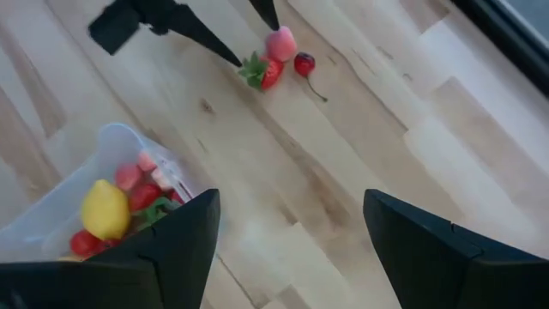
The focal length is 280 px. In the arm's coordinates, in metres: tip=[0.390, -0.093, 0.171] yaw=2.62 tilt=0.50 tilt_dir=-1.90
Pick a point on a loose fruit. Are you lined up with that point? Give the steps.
Loose fruit: pixel (267, 70)
Where the gripper would land: (302, 194)
Gap right in the image ≈ -0.032 m
Gap up in the image ≈ 0.119 m
Image right, in the arm's axes = (cos(yaw), sin(yaw)) = (cos(2.62), sin(2.62)) = (-0.867, 0.498)
Image up, in the arm's axes = (-sin(yaw), cos(yaw)) = (-0.498, -0.867)
Move = gap right × image right + gap up × image up = -0.032 × (-0.867, 0.498) + 0.119 × (-0.498, -0.867) = (-0.032, -0.119) m
Goal = tip + move = (0.390, -0.093) + (-0.032, -0.119) = (0.358, -0.212) m
Length of the move = √((-0.032)² + (-0.119)²) = 0.123 m
Lined up (within 0.02 m)? 0.123 ≥ 0.02, so no
